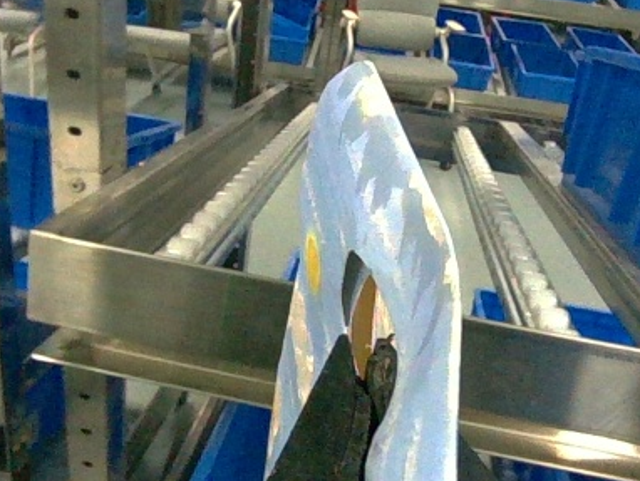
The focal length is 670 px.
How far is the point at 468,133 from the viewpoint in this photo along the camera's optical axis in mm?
1257

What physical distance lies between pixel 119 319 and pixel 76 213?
0.311ft

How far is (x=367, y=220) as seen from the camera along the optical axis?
9.4 cm

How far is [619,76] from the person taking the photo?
725 mm

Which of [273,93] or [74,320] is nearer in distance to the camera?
[74,320]

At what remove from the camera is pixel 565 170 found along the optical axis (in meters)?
0.870

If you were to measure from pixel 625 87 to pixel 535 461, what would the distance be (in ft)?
1.361

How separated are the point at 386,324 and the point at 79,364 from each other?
1.564 feet

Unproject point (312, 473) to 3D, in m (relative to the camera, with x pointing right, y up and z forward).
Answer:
(-0.001, -0.024, 0.071)

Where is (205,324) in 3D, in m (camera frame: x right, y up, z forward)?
(-0.082, -0.060, 0.486)

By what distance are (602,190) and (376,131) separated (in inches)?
28.23

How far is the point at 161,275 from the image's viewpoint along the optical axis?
47.3 centimetres

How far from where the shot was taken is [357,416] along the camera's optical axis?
0.078 meters

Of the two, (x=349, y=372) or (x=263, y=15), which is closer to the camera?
(x=349, y=372)

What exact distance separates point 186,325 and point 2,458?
0.407 meters

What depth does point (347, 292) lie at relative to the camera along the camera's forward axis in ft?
0.343

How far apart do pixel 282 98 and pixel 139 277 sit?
2.703 ft

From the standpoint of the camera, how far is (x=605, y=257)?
0.652 metres

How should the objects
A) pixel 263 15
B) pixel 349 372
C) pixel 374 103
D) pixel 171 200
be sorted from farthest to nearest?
pixel 263 15 → pixel 171 200 → pixel 374 103 → pixel 349 372

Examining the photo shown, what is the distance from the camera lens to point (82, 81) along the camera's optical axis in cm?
54.6

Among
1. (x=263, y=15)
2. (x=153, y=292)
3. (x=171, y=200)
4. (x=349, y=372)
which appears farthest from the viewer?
(x=263, y=15)

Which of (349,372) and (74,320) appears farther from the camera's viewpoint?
(74,320)

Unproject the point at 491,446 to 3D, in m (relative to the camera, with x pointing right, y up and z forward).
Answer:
(0.123, -0.148, 0.497)
